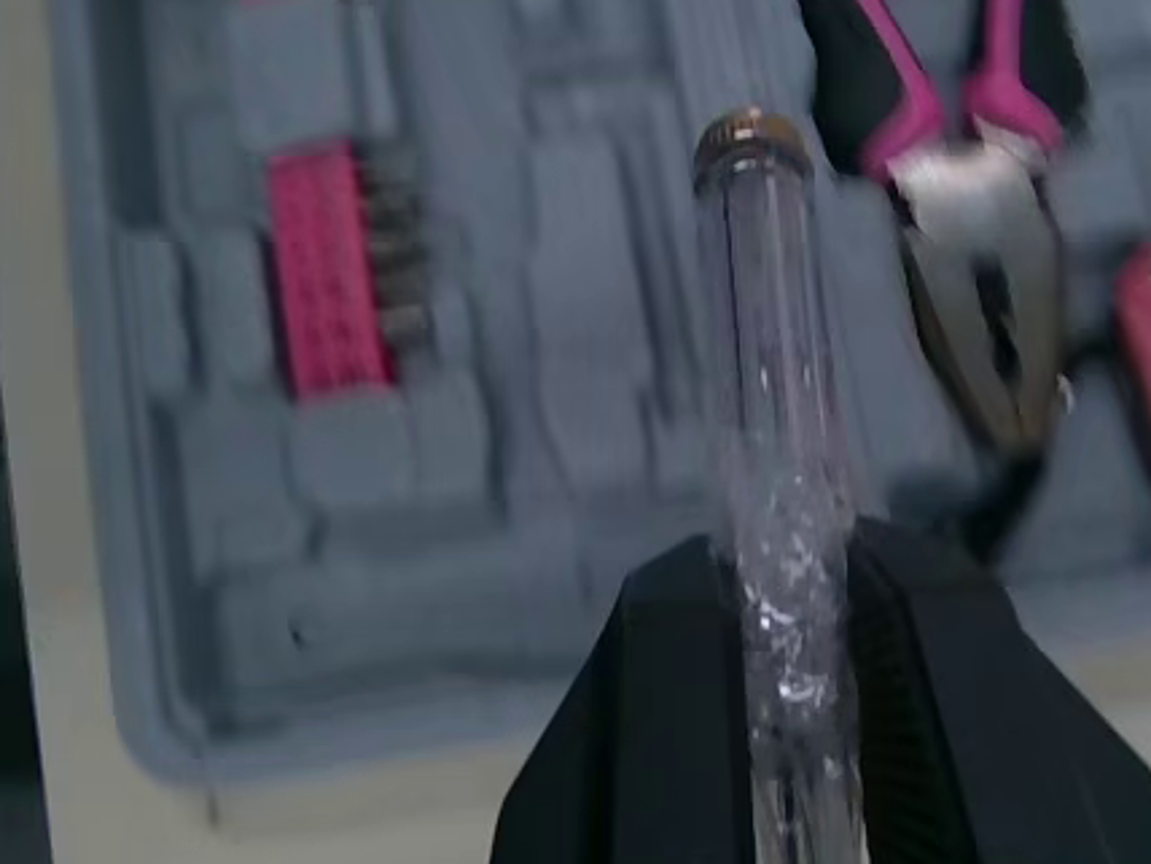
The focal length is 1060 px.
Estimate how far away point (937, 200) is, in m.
0.186
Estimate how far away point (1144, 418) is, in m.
0.186
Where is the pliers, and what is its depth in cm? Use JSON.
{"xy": [982, 254], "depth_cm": 18.5}
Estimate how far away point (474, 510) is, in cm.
18.5
